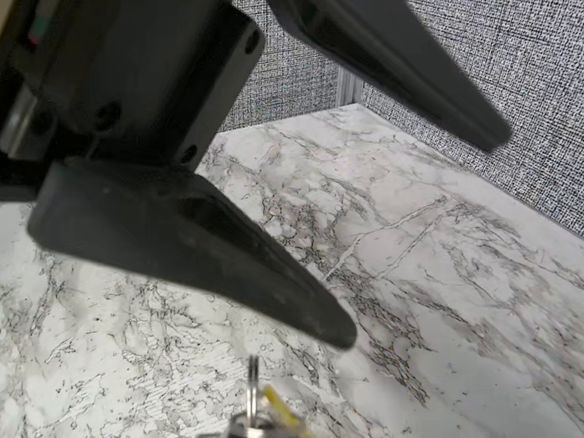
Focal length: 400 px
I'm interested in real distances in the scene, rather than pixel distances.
Q1. How far is the spot at <581, 234> from the spot at <387, 188>?
A1. That's roughly 253 mm.

Q2. Okay, the spot at <199, 398> versus the spot at <493, 348>: which one's closer to the camera?
A2. The spot at <199, 398> is closest.

Q3. distance the spot at <526, 16> and the spot at <103, 318>
A3. Roughly 643 mm in a straight line.

Q4. Which is further off, the spot at <581, 234> or the spot at <103, 318>?
A4. That would be the spot at <581, 234>.

Q5. Are the camera and the spot at <526, 16> more than 300 mm apart? (yes/no)
A5. yes

Q6. Tell me how far into the scene the spot at <387, 188> sits, measured from the camera.
A6. It's 603 mm away.

Q7. The spot at <551, 71> is how far from the camera?
A7. Depth: 556 mm.

Q8. The spot at <199, 398> is how far from the spot at <493, 348>?
A8. Around 277 mm, point to point.

